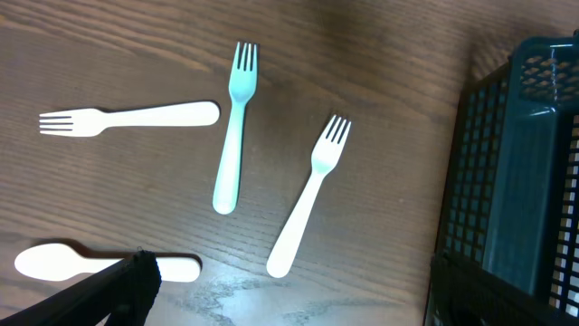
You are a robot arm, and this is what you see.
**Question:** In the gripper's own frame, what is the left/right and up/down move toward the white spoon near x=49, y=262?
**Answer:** 22.2 centimeters left; 12.6 centimeters down

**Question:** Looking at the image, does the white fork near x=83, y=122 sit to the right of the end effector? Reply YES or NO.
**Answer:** NO

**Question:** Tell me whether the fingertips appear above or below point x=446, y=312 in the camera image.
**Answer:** above

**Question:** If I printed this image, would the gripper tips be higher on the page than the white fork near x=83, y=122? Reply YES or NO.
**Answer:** NO

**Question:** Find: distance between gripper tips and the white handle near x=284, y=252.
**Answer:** approx. 19.1 centimeters

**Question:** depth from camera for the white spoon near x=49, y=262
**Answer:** approx. 26.6 centimeters

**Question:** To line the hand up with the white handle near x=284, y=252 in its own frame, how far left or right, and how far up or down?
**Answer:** 0.7 centimeters left; 12.7 centimeters down

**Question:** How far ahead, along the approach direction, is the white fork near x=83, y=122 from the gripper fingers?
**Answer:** approx. 19.2 centimeters

